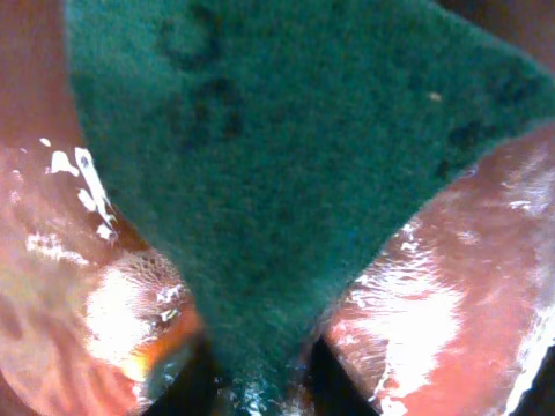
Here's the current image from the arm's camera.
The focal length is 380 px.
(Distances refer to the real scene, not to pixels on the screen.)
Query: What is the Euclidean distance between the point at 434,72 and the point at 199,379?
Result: The distance is about 7.1 cm.
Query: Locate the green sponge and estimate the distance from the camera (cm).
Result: 283,150, 7.7 cm
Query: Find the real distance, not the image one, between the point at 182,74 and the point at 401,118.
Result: Just about 4.4 cm.
